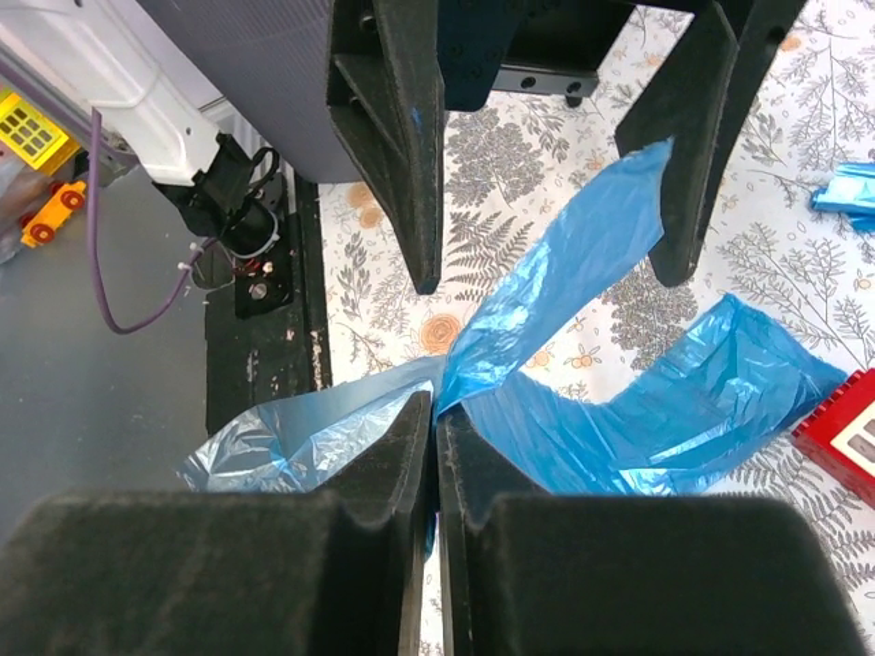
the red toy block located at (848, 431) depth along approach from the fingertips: 87 mm
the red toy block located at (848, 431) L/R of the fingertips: Right
